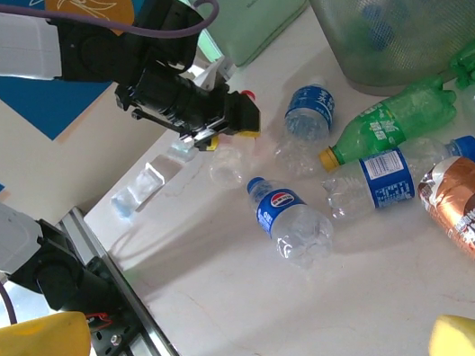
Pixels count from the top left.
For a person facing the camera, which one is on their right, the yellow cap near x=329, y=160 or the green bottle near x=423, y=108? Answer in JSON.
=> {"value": "the yellow cap"}
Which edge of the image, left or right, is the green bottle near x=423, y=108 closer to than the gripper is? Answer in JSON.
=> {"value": "right"}
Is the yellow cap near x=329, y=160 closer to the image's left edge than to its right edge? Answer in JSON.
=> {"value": "no"}
